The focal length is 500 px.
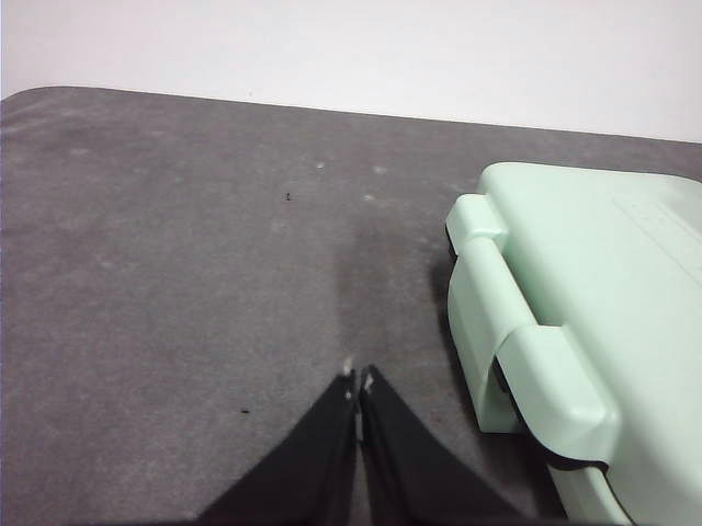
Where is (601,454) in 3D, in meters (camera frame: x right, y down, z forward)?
(0.085, 0.067, 0.176)

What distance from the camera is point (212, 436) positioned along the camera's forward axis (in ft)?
0.770

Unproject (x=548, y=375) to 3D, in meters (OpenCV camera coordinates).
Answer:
(0.071, 0.042, 0.186)

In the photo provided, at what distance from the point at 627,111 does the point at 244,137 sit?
539 mm

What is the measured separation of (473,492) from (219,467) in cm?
18.0

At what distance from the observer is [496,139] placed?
0.653 m

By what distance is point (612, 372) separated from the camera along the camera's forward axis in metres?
0.181

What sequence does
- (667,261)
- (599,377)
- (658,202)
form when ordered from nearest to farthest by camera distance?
(599,377)
(667,261)
(658,202)

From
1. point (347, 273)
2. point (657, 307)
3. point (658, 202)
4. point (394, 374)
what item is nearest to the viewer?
point (657, 307)

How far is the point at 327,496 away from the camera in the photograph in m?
0.081

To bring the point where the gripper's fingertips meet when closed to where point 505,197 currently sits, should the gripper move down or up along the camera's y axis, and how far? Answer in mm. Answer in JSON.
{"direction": "up", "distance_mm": 69}

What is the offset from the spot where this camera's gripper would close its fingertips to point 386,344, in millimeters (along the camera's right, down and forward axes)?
(16, 20, 178)

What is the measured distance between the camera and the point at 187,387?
25.8cm

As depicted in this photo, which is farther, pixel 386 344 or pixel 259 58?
pixel 259 58

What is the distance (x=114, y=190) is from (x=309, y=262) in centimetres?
19.0

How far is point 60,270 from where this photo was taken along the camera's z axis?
32.5 cm

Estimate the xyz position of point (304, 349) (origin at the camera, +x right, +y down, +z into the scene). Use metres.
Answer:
(-0.032, 0.050, 0.290)

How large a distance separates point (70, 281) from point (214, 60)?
418mm

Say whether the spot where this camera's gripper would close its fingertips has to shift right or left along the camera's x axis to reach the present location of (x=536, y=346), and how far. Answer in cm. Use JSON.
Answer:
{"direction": "right", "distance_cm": 7.0}

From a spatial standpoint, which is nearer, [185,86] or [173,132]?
[173,132]

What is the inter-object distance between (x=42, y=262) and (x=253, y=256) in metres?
0.136

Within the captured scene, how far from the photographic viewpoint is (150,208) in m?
0.404

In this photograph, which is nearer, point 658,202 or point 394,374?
point 394,374

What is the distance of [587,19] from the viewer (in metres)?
0.632

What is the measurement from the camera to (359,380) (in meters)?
0.274

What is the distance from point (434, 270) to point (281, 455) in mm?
304

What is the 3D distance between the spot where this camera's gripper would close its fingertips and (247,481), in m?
0.052
